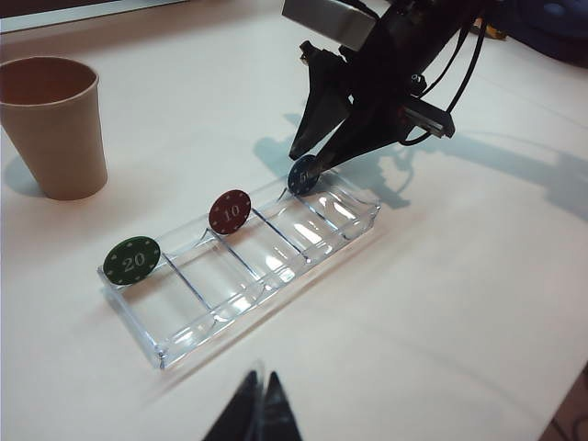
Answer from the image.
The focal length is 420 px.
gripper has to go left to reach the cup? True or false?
true
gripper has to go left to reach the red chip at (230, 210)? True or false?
true
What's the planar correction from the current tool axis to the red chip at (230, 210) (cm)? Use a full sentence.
Move the gripper 4.7 cm to the left and 6.6 cm down.
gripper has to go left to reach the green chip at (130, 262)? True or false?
true
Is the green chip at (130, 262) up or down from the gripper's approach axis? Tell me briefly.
It's down.
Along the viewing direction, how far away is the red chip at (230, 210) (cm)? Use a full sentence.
The z-distance from the camera to the red chip at (230, 210) is 31.5 cm.
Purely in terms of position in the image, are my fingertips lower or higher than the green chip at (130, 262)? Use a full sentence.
The fingertips are lower in the image.
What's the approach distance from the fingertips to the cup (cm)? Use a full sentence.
Along the tool axis, the cup sits beyond the tool tip by 21.3 cm.
